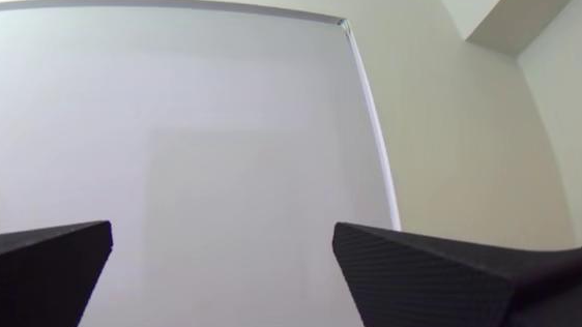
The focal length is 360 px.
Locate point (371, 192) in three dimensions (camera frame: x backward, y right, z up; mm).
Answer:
(-861, 199, -73)

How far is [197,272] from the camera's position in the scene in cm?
64.9

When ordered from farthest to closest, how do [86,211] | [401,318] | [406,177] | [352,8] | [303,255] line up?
[352,8] > [406,177] > [303,255] > [86,211] > [401,318]

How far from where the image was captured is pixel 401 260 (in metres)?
0.076

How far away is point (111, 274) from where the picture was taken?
0.587 meters

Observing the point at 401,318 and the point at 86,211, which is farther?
the point at 86,211

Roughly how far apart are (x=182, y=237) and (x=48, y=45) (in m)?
0.608

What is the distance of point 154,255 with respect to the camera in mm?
634

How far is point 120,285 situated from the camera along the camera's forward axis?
1.923 feet

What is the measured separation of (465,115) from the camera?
3.771 ft

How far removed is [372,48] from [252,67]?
1.449ft

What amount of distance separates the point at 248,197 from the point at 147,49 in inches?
17.80

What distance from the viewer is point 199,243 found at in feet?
2.212

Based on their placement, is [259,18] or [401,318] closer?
[401,318]

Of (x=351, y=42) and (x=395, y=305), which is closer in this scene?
(x=395, y=305)

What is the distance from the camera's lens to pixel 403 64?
3.681ft

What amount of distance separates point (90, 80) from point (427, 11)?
4.245ft

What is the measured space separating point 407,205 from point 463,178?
271mm

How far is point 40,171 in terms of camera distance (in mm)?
610

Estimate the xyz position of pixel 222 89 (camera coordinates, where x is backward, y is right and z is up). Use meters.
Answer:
(-0.834, -0.164, 0.179)

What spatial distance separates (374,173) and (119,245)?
0.616m

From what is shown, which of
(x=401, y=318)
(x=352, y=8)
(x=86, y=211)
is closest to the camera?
(x=401, y=318)

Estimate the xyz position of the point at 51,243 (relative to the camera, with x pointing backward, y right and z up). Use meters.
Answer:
(-0.065, -0.052, -0.019)
